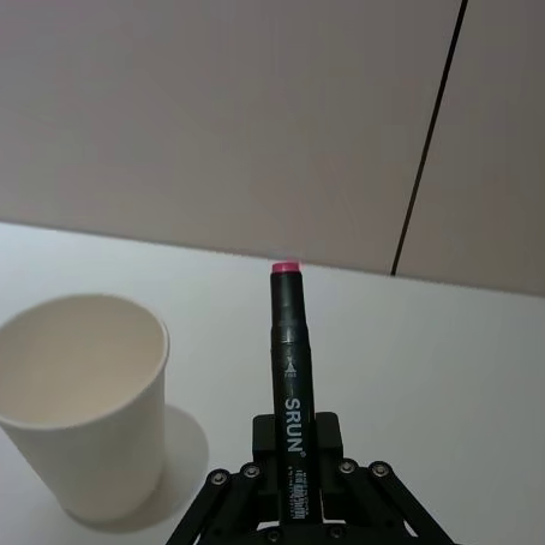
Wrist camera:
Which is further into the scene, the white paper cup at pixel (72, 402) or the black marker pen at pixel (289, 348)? the white paper cup
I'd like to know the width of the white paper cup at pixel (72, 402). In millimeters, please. 88 mm
